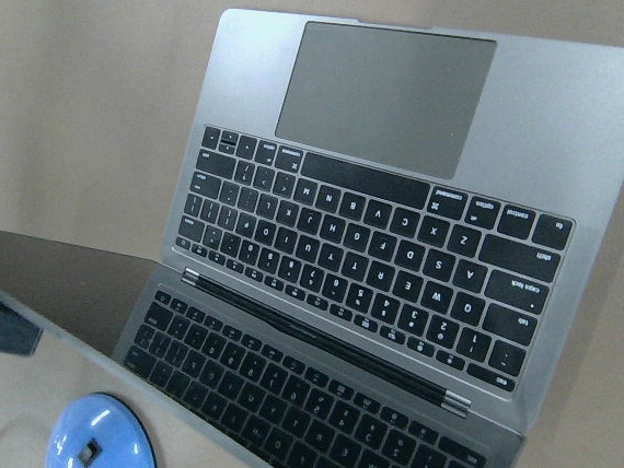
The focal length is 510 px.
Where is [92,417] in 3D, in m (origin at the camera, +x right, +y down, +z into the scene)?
(-0.200, 0.167, 0.454)

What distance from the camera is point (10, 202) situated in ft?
1.833

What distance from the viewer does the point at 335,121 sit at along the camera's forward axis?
0.349 meters

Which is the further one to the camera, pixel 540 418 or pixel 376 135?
pixel 376 135

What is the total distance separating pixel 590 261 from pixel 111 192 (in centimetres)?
39.7

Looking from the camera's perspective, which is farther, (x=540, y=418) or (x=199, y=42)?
(x=199, y=42)

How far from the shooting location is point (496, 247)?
293mm

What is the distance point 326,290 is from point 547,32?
20.4cm

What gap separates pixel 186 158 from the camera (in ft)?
1.372

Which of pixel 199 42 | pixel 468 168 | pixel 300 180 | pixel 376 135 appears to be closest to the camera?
pixel 468 168

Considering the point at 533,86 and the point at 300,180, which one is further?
the point at 300,180

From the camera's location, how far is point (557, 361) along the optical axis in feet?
0.900

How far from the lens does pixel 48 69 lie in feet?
1.754

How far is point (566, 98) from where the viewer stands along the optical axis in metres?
0.280

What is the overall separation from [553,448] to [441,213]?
0.145 m

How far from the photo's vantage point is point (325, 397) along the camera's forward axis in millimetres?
275

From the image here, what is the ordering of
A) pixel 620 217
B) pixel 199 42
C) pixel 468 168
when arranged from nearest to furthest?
pixel 620 217
pixel 468 168
pixel 199 42

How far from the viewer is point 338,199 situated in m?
0.344

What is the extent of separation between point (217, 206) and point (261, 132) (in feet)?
0.221

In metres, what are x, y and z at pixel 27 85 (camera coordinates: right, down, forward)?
(-0.313, -0.163, 0.552)

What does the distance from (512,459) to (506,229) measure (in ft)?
0.401

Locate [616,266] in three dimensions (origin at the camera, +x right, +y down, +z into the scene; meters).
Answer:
(0.160, 0.017, 0.269)

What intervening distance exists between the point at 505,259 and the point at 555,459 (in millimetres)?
113
